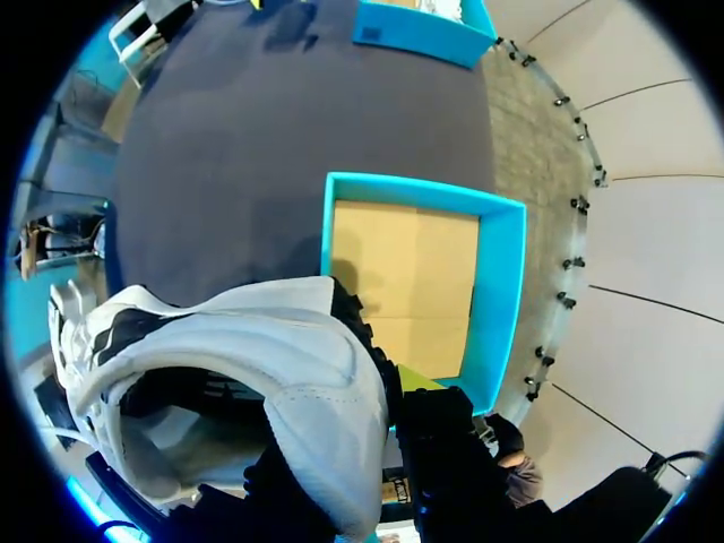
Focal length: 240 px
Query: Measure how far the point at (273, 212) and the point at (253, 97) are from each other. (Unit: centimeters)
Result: 26.8 centimeters
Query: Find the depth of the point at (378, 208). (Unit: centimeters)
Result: 41.0 centimeters
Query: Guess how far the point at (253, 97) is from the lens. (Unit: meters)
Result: 0.335 meters
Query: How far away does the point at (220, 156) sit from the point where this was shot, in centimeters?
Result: 34.6 centimeters
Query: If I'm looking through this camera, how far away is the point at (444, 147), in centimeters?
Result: 42.0 centimeters
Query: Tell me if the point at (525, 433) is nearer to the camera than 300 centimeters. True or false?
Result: true
